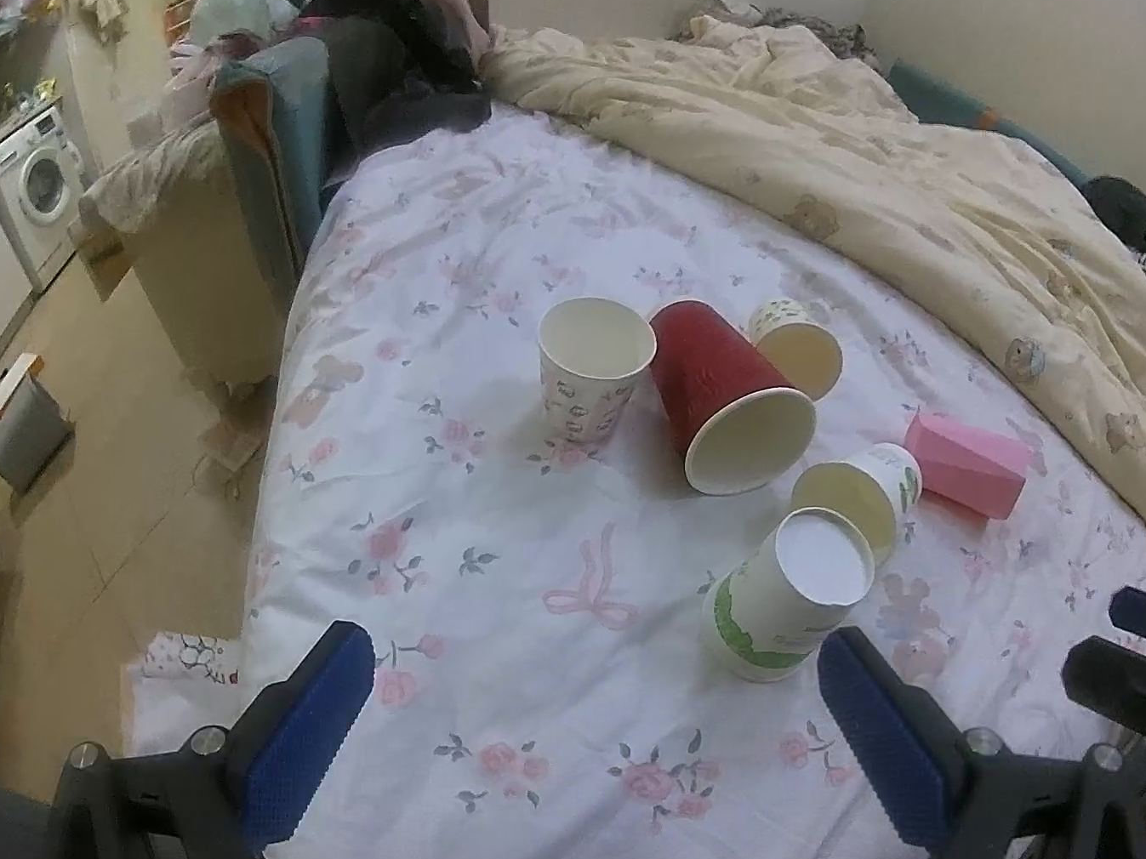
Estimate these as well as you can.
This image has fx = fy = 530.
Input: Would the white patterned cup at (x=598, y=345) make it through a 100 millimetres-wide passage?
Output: Yes
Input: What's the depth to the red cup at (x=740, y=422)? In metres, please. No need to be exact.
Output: The depth is 0.29 metres.
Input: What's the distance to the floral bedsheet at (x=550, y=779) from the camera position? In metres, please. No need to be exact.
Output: It's about 0.21 metres away.
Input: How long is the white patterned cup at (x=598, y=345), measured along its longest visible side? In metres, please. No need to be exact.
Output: Maybe 0.09 metres.
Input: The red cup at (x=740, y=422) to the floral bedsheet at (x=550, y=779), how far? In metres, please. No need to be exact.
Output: I get 0.21 metres.
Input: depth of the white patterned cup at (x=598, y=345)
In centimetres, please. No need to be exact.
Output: Approximately 29 centimetres.
